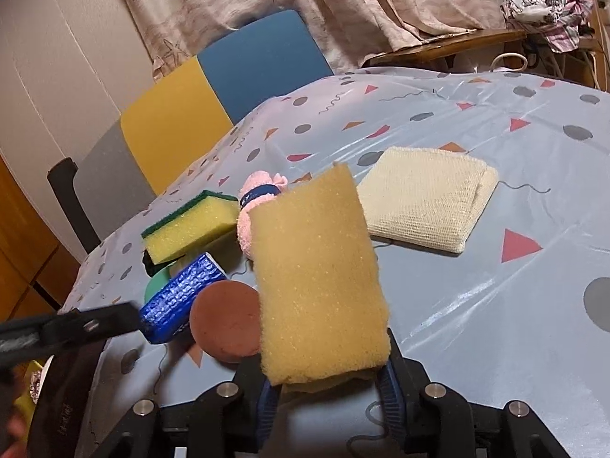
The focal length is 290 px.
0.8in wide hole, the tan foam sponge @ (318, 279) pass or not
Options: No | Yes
No
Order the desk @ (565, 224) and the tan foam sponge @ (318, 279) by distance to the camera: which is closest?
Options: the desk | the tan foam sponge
the tan foam sponge
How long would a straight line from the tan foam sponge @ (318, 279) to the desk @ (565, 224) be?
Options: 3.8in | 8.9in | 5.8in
5.8in
